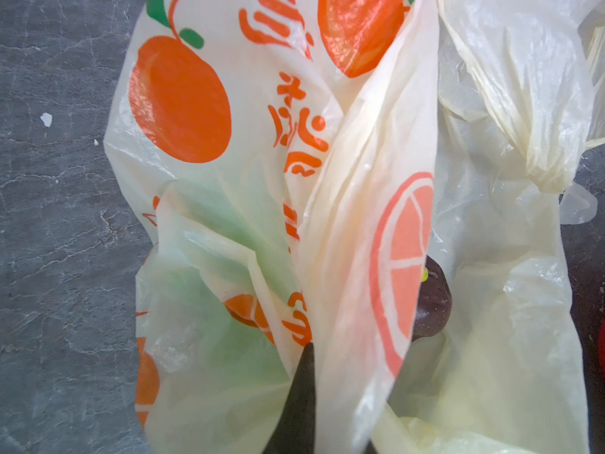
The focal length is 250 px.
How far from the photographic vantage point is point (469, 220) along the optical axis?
19.2 cm

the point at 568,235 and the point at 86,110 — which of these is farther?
the point at 568,235

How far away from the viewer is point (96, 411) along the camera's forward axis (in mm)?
148

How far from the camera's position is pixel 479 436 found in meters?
0.105

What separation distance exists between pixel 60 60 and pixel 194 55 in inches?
7.07

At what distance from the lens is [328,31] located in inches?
2.82

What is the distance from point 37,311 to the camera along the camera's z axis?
156 millimetres

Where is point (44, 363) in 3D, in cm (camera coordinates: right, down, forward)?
(-13.8, 6.9, 15.0)

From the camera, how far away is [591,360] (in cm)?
20.1

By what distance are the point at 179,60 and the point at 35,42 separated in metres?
0.192

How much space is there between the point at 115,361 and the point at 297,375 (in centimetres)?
13.5

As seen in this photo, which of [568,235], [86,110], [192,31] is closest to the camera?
[192,31]

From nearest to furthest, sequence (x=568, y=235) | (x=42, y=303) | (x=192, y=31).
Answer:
(x=192, y=31)
(x=42, y=303)
(x=568, y=235)

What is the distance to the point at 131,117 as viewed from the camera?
112 mm

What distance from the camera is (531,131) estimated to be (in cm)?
10.6

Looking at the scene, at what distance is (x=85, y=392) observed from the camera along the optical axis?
15.0 cm

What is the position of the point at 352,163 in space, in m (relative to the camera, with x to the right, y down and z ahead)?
(0.014, -0.017, 0.069)

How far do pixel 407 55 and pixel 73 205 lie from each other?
8.09 inches

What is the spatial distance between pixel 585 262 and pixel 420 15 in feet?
0.985

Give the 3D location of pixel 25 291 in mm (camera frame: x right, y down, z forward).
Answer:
(-156, 34, 157)

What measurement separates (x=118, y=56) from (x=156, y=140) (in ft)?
0.487

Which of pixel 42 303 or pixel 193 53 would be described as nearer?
pixel 193 53

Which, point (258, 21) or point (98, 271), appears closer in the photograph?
point (258, 21)
